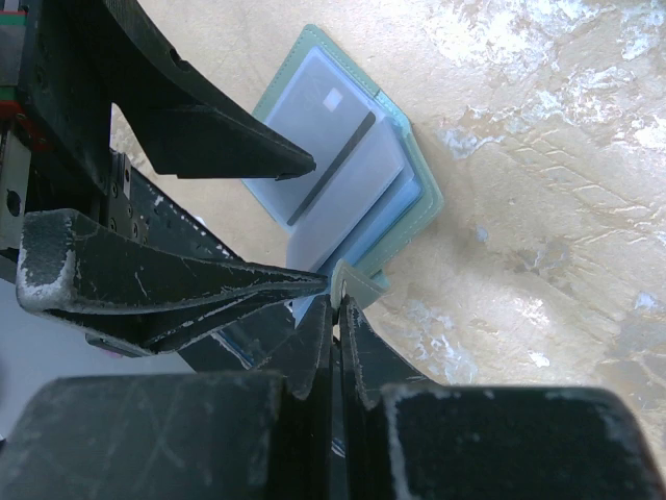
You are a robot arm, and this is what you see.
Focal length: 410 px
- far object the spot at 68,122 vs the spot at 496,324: The spot at 496,324
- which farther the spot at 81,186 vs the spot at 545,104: The spot at 545,104
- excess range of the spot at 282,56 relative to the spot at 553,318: 4.5cm
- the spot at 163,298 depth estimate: 11.7cm
